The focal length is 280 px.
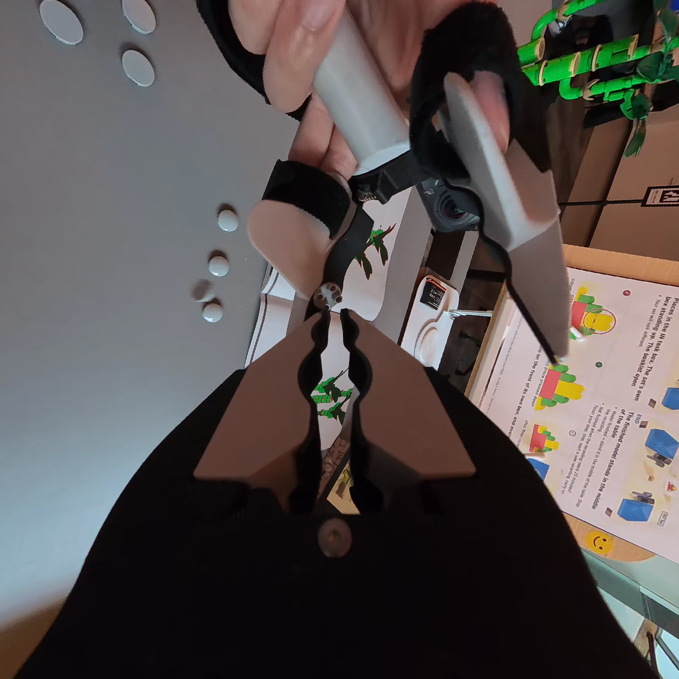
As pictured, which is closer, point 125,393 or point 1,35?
point 1,35

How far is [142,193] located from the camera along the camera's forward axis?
0.19 meters

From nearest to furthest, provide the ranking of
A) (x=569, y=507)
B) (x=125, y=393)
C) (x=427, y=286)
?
(x=125, y=393) → (x=569, y=507) → (x=427, y=286)

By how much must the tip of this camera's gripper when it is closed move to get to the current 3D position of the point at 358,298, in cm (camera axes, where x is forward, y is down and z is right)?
(19.9, -3.7, 2.5)

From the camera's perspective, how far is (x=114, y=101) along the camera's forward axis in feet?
0.55

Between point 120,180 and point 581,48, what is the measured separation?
3.15m

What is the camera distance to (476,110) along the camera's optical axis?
0.226 feet

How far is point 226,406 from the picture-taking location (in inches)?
3.22

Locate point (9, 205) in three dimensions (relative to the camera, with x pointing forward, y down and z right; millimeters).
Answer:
(151, -71, -175)

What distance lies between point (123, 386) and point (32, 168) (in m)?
0.14

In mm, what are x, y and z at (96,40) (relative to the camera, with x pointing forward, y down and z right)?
(156, -164, -133)

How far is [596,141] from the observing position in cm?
394.9

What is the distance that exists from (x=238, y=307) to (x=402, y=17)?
21.1 cm

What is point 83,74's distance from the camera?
0.16 metres

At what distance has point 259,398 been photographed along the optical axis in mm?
84

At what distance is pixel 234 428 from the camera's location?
0.07m

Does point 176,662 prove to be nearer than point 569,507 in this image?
Yes

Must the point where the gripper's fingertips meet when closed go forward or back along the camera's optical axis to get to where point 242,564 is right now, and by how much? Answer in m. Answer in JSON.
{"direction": "back", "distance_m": 0.106}

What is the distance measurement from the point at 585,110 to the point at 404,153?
4.95m

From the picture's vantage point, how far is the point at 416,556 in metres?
0.05

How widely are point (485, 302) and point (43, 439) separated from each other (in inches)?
118.99

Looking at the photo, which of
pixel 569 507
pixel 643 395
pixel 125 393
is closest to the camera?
pixel 125 393

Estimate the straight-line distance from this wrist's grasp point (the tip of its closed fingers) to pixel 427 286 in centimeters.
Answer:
34.6

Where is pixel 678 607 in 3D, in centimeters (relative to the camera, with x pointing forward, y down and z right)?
(290.2, 272.6, 345.7)

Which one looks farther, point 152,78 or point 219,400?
point 152,78

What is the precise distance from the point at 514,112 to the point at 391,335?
35.9 centimetres

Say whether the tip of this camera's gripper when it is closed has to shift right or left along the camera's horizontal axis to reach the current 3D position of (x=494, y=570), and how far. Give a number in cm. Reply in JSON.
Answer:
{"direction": "right", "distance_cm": 2.7}
